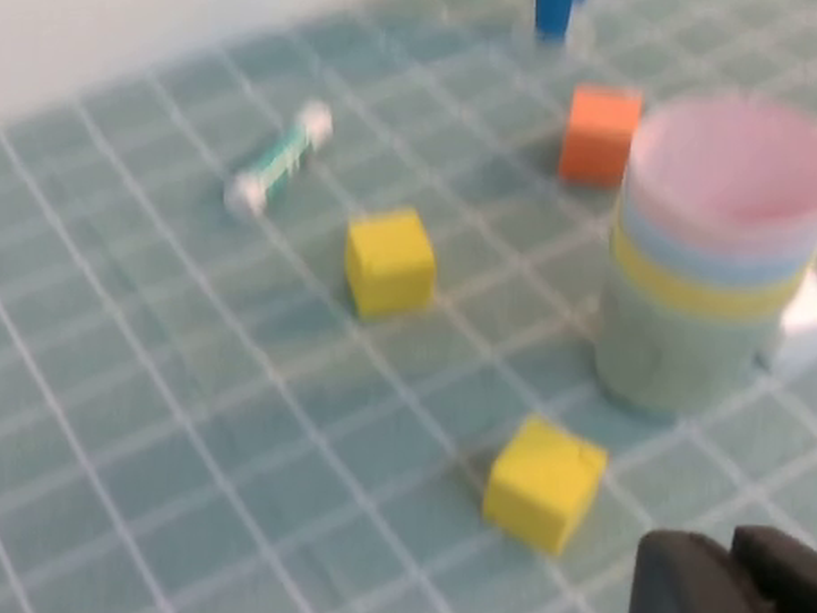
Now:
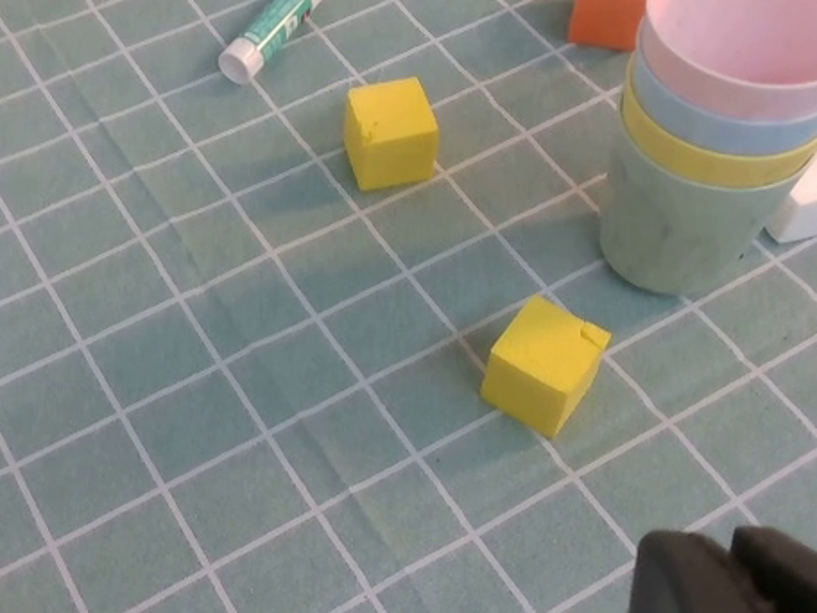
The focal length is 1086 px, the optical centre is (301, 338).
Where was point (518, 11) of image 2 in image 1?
[510, 150]
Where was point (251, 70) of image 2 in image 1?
[256, 208]
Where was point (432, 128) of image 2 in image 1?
[429, 259]
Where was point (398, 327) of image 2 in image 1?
[399, 447]
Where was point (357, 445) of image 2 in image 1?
[359, 564]
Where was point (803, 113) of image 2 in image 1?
[783, 242]
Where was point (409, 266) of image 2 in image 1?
[409, 388]
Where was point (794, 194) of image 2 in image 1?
[783, 323]
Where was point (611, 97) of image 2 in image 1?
[601, 231]
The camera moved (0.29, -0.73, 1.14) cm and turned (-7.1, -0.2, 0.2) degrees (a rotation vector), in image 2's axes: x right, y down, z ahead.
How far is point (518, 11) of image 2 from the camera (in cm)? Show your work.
Same point in image 1: (510, 150)
Lens distortion: small
With the camera's turn undone = (510, 150) rotated by (7.1, 0.2, -0.2) degrees = (519, 7)
Parallax in y = 7 - 11 = -4 px, too small to triangulate
Estimated depth ≈ 59.8 cm
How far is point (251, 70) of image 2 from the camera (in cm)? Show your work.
Same point in image 1: (256, 208)
Lens distortion: small
With the camera's turn undone = (256, 208) rotated by (7.1, 0.2, -0.2) degrees = (258, 69)
Parallax in x = 258 - 251 = 7 px, too small to triangulate
Estimated depth ≈ 55.9 cm
